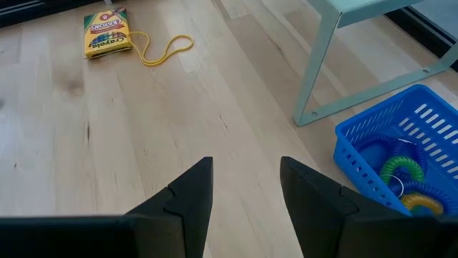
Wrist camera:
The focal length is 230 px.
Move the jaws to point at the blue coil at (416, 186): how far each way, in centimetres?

Right: 16.5 cm, down: 7.1 cm

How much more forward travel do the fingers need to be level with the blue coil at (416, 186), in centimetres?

8.7 cm

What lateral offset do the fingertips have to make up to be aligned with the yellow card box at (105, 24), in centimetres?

Left: 21.6 cm

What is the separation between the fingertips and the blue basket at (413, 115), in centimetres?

23.9 cm

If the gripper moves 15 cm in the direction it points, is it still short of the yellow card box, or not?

Yes

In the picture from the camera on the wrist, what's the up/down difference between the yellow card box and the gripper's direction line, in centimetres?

Up: 8.3 cm

